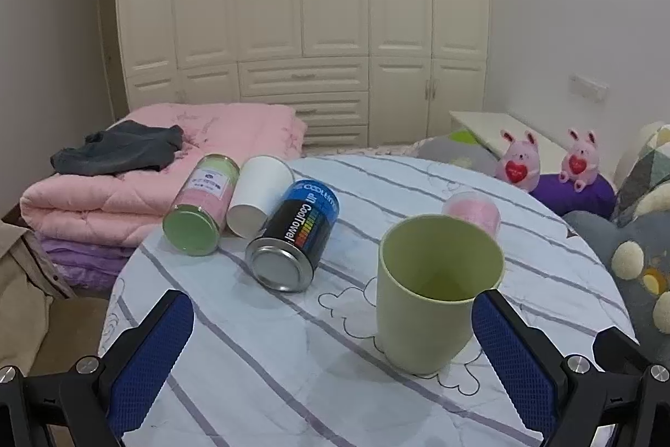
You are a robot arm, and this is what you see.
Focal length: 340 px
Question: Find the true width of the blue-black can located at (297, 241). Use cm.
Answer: Probably around 6.1 centimetres.

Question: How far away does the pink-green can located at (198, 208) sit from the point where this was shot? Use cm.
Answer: Roughly 32.6 centimetres from the viewpoint.

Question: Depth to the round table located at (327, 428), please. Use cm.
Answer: The depth is 18.4 centimetres.

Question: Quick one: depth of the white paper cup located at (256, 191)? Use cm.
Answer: Looks like 36.5 centimetres.

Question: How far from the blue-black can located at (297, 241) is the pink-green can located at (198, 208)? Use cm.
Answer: Close to 11.6 centimetres.

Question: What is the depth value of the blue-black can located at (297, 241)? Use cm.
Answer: I'd estimate 28.5 centimetres.

